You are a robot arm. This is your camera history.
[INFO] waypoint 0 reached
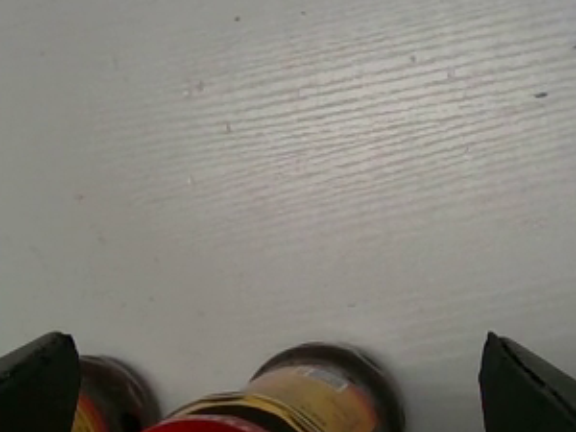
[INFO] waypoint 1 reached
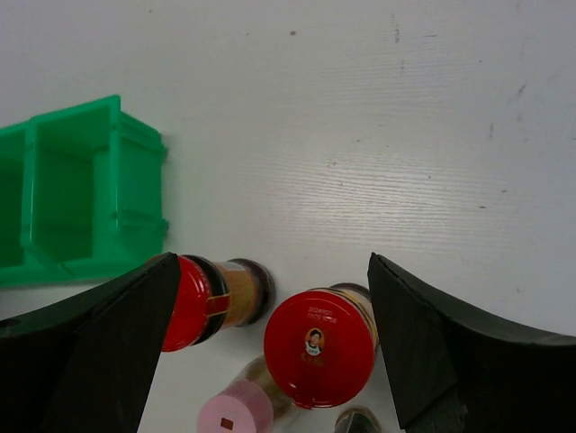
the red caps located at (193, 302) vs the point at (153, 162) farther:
the point at (153, 162)
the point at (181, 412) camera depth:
0.371 m
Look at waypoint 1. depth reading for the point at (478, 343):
0.064 m
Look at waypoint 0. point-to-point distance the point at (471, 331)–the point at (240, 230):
0.104 m
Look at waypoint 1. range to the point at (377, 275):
0.135 m
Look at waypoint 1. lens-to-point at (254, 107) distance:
0.389 m
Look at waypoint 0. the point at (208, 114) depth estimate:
0.325 m
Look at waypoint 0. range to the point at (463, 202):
0.294 m
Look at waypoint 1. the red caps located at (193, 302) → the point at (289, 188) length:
0.171 m
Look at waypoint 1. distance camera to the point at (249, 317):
0.321 m
